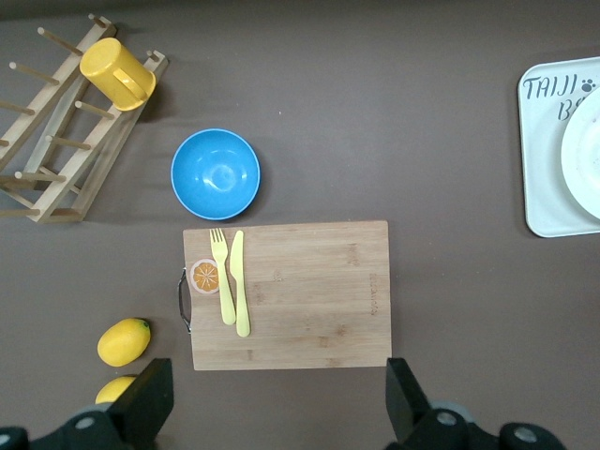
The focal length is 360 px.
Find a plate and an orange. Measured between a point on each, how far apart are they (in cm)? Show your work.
Plate: at (216, 169), depth ~ 57.8 cm
Orange: at (204, 277), depth ~ 58.9 cm
Offset in the image plane ~ 17.4 cm
Depth offset = 58.9 - 57.8 = 1.1 cm
Total distance = sqrt(offset in the image plane**2 + depth offset**2) = sqrt(17.4**2 + 1.1**2) = 17.4 cm
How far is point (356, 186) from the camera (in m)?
0.580
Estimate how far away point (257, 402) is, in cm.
61.6
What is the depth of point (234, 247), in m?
0.583
